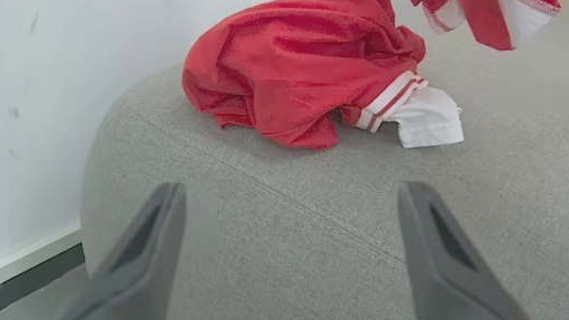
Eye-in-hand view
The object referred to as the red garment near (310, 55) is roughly 183 millimetres long.
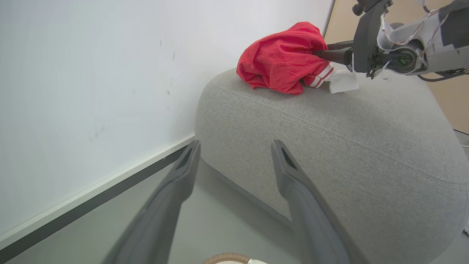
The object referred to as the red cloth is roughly 170 millimetres long.
